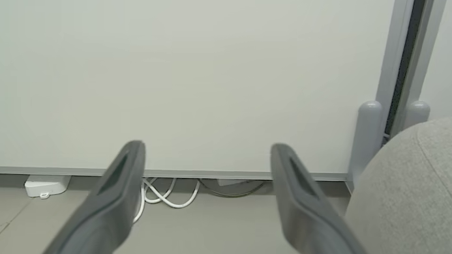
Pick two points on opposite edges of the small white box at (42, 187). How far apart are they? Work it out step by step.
Real size ≈ 9.7 cm
Endpoints: (25, 187), (66, 187)
Size in pixels = 66 − 25 = 41 px
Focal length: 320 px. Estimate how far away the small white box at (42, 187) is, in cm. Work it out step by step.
Depth = focal length × real size / size in pixels = 320 × 9.7 / 41 = 75.7 cm
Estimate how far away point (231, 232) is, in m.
0.64
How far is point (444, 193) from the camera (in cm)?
23.1
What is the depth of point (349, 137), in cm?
61.2
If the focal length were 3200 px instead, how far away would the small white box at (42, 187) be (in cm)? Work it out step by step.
Depth = focal length × real size / size in pixels = 3200 × 9.7 / 41 = 757.1 cm
